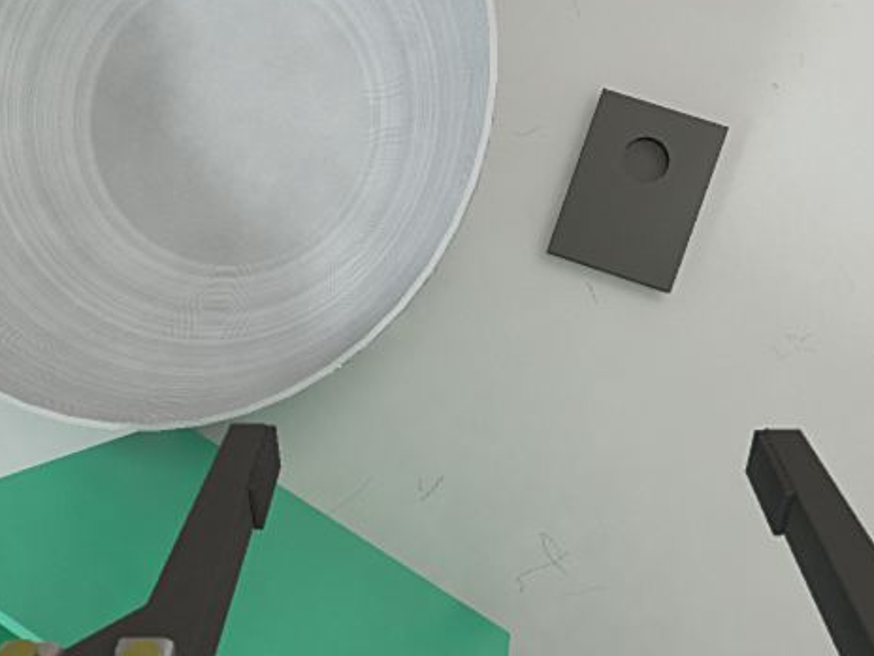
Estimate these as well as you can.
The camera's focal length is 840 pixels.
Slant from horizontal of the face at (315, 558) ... 90°
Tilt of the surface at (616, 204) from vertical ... 90°
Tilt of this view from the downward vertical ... 7°
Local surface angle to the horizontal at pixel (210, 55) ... 0°
